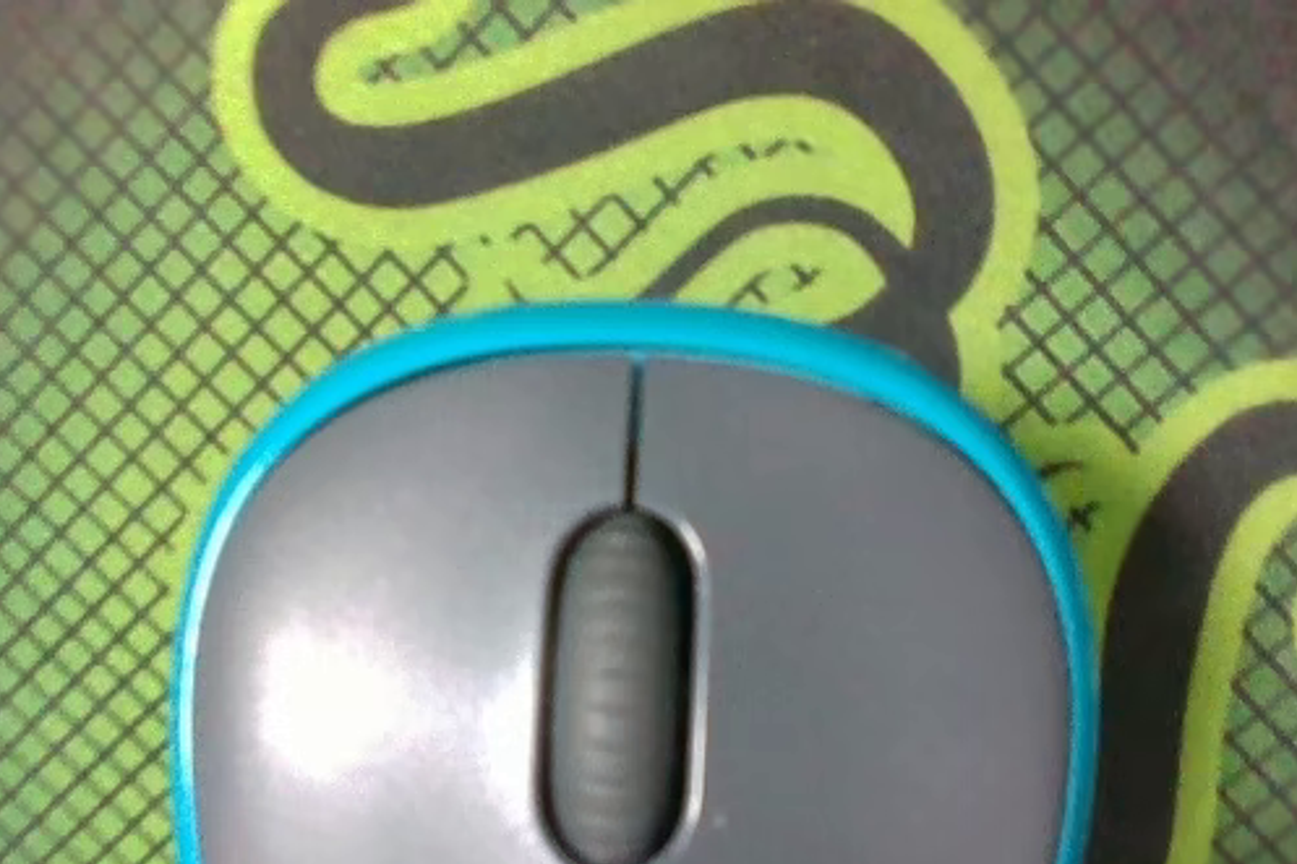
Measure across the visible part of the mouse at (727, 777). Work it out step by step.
Physical size ≈ 6.1 cm
Edges: (173, 777), (1092, 777)
Apparent size = 1092 - 173 = 919 px
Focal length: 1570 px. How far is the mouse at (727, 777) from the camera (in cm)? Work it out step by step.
Depth = focal length · physical size / apparent size = 1570 · 6.1 / 919 = 10.4 cm
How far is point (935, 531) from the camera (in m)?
0.102
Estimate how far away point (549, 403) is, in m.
0.103
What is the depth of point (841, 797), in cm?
10.2
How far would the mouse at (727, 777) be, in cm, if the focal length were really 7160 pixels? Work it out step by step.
Depth = focal length · physical size / apparent size = 7160 · 6.1 / 919 = 47.5 cm
